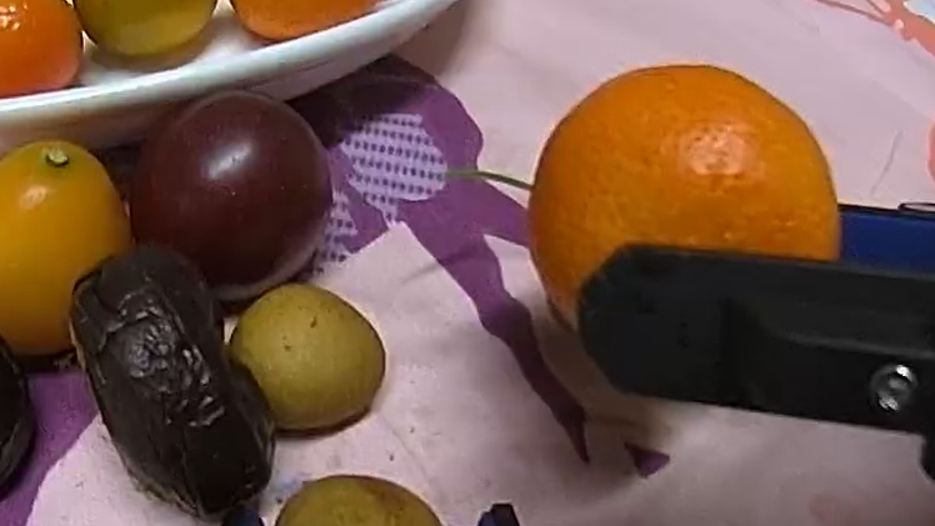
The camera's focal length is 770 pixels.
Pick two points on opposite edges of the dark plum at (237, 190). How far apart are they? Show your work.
True size: about 3.9 cm
Endpoints: (154, 133), (319, 247)
Size in pixels = sqrt((319 - 154)^2 + (247 - 133)^2) = 201 px
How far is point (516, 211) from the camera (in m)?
0.181
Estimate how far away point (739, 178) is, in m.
0.088
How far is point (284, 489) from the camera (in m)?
0.135
